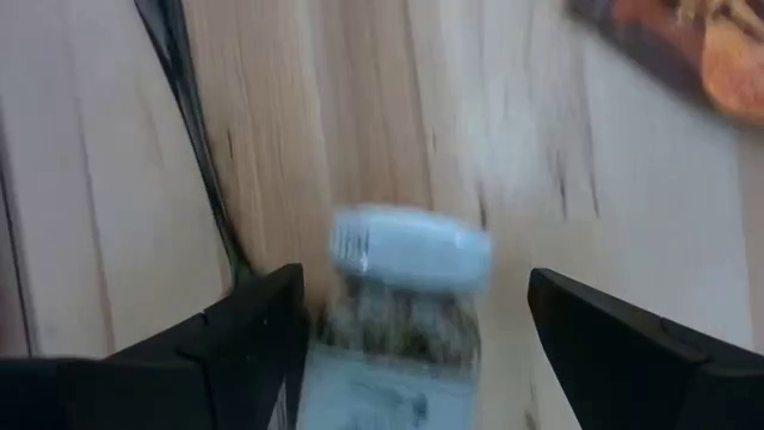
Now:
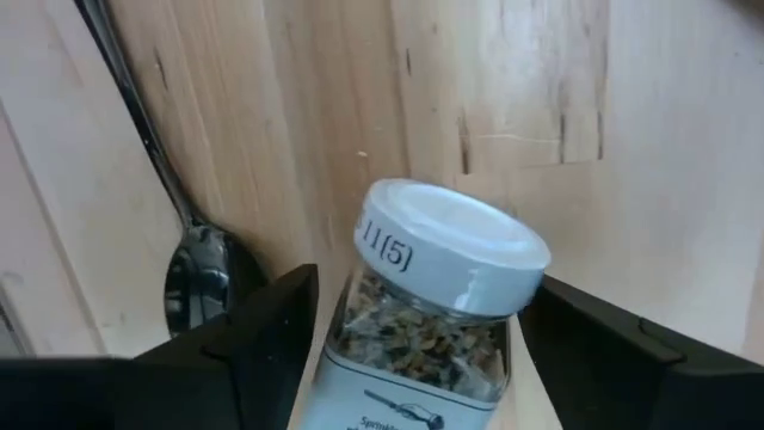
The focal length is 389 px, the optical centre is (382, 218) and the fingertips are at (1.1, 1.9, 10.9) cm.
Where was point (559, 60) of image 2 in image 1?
[553, 135]
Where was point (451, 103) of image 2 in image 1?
[470, 169]
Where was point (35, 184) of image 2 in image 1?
[99, 241]
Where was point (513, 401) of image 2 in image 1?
out of view
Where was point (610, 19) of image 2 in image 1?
[590, 107]
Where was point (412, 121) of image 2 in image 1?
[437, 183]
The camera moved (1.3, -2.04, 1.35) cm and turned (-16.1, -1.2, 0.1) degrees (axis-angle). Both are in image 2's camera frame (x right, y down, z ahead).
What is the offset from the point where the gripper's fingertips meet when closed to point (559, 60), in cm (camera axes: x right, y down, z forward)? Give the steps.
Match in image 1: (553, 135)
Lens distortion: small
With the camera's turn undone = (553, 135) rotated by (16.1, 1.2, -0.1) degrees = (582, 8)
Disparity in y = 8 − 60 = -52 px
Pixels from centre = 8 − 218 = -210 px
Depth = (focal length × move down − pixels from centre × move ahead) / disparity = (389 × (-2.04) − (-210) × 1.35) / (-52) = (-793.56 − (-283.5)) / (-52) = -510.06 / (-52) = 9.8 cm
Right of the camera = (x − centre x) × depth / focal length = (559 − 382) × 9.8 / 389 = 4.5 cm
Down from the camera = (y − centre y) × depth / focal length = (60 − 218) × 9.8 / 389 = -4.0 cm
From the fingertips = (right, down, depth) − fingertips = (4.5, -4.0, 9.8) − (1.1, 1.9, 10.9) = (3.4, -5.9, -1.1) cm
Between the fingers? no
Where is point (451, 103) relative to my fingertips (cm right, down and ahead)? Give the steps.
Match in image 1: (470, 169)
Lens distortion: small
With the camera's turn undone = (470, 169) rotated by (16.1, 1.2, -0.1) degrees = (486, 50)
Disparity in y = 50 − 103 = -53 px
Pixels from centre = 50 − 218 = -168 px
Depth = (focal length × move down − pixels from centre × move ahead) / disparity = (389 × (-2.04) − (-168) × 1.35) / (-53) = (-793.56 − (-226.8)) / (-53) = -566.76 / (-53) = 10.7 cm
Right of the camera = (x − centre x) × depth / focal length = (451 − 382) × 10.7 / 389 = 1.9 cm
Down from the camera = (y − centre y) × depth / focal length = (103 − 218) × 10.7 / 389 = -3.2 cm
From the fingertips = (right, down, depth) − fingertips = (1.9, -3.2, 10.7) − (1.1, 1.9, 10.9) = (0.8, -5.1, -0.2) cm
Between the fingers? no
